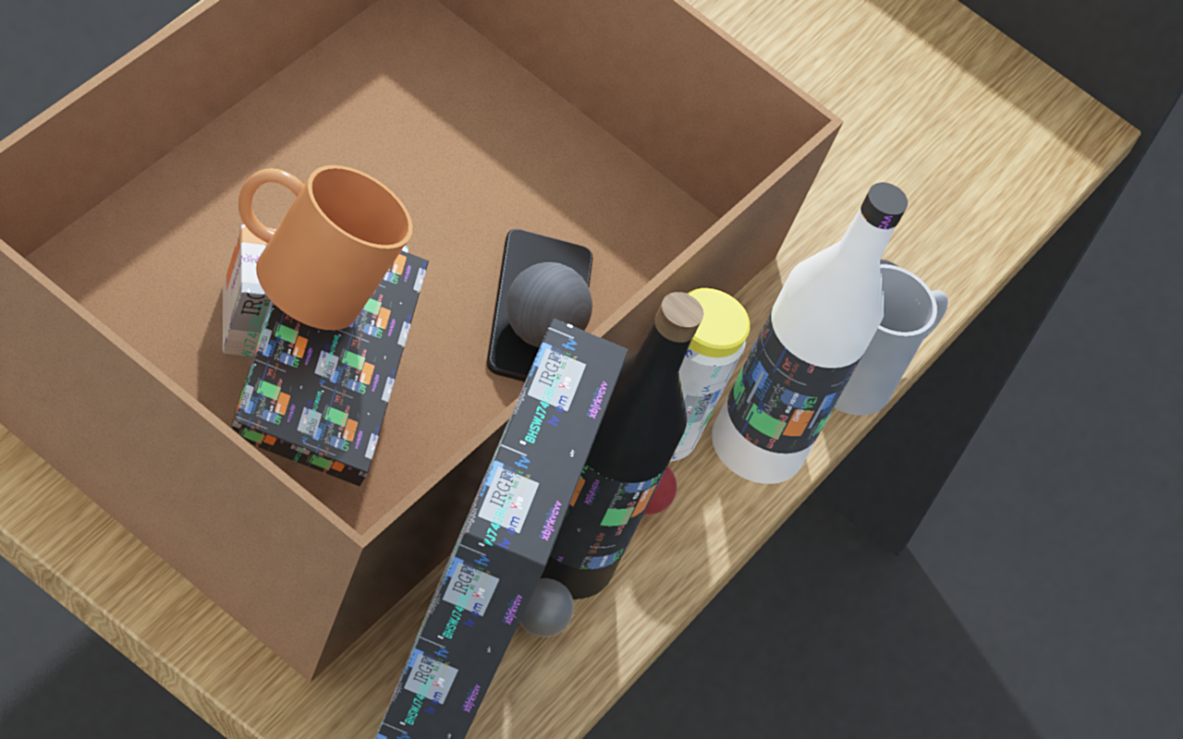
The bottle seen at column 627, row 454 is at a depth of 236 centimetres.
The mug seen at column 327, row 243 is at a depth of 238 centimetres.
The ball seen at column 548, row 609 is at a depth of 244 centimetres.
The box seen at column 506, row 537 is at a depth of 212 centimetres.
The point at column 372, row 44 is at a depth of 278 centimetres.
The point at column 173, row 126 is at a depth of 262 centimetres.
The distance separating the mug seen at column 327, row 243 and the box seen at column 506, row 537 is roughly 35 centimetres.
